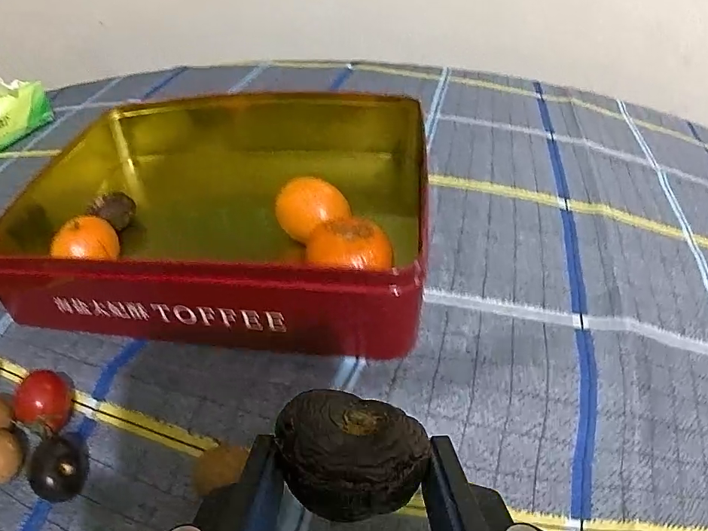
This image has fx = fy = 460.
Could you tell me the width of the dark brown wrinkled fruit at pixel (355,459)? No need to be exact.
36 mm
